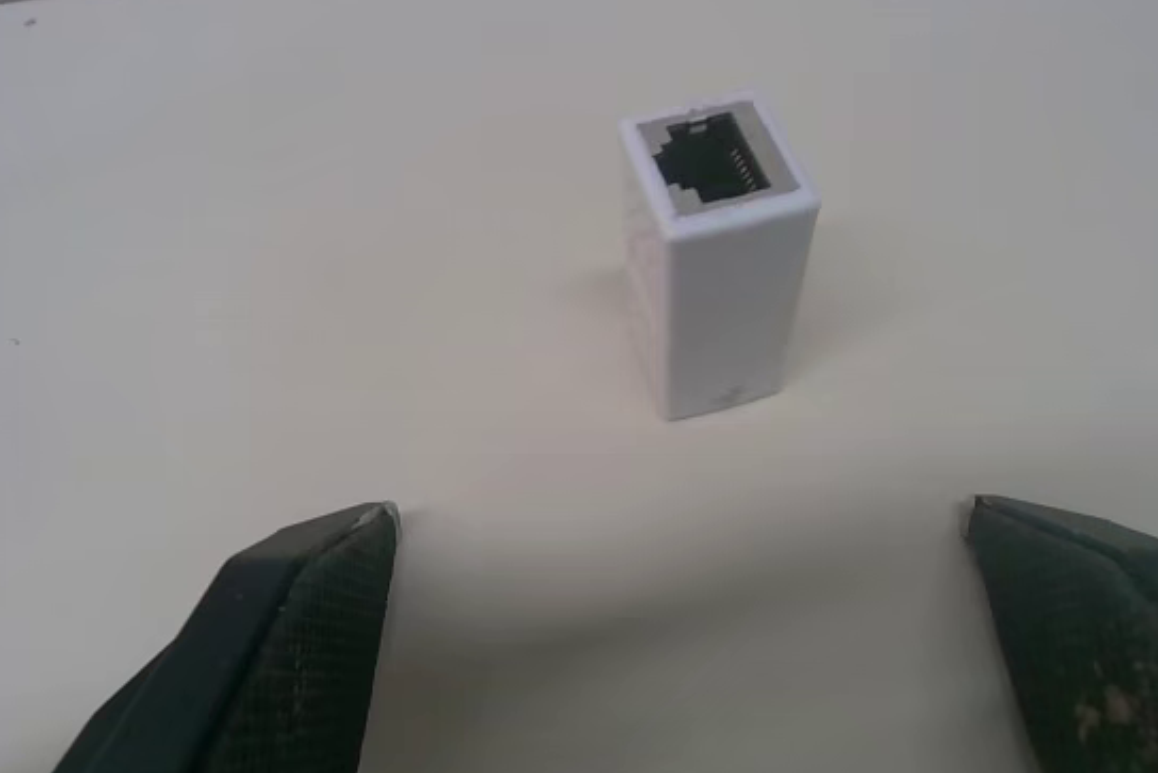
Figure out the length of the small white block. approx. 1.4 inches
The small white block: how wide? approx. 0.8 inches
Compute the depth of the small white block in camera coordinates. approx. 3.3 inches
